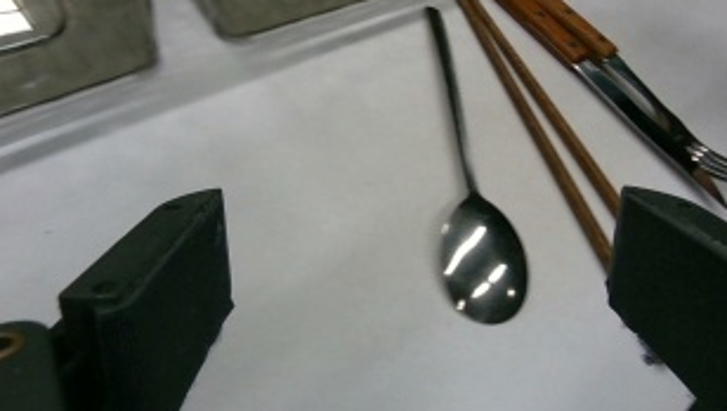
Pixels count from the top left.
Q1. distance from camera to the spoon bowl located at (485, 272)? Give it in cm. Round it.
A1. 21 cm

Q2. What depth would a depth sensor at the camera report for the spot at (600, 298)? Give it in cm. Round it.
A2. 21 cm

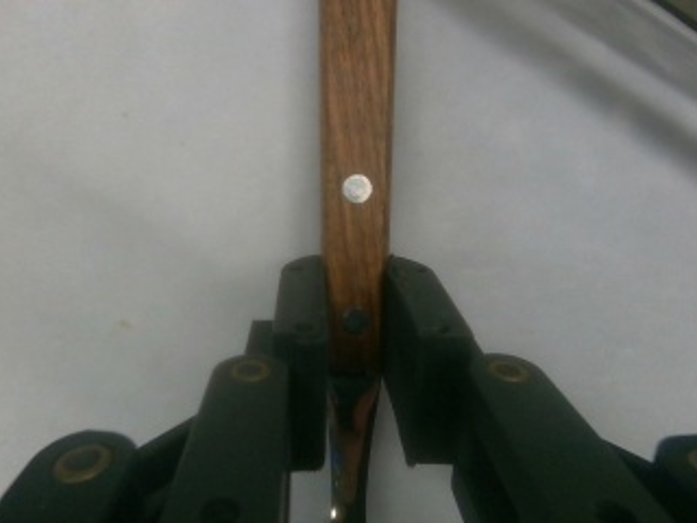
Q3. distance from camera to the spot at (619, 125)? Give it in cm. Round it.
A3. 11 cm

Q4. What depth would a depth sensor at the camera report for the spot at (482, 238)? Give it in cm. Round it.
A4. 11 cm

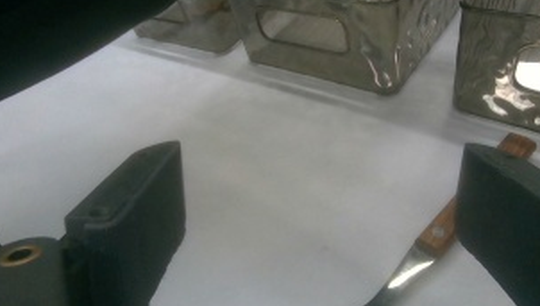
Q5. distance from camera to the fork located at (392, 287)? Give it in cm. Round it.
A5. 19 cm

Q6. What depth would a depth sensor at the camera report for the spot at (140, 178)? Give it in cm. Round it.
A6. 8 cm

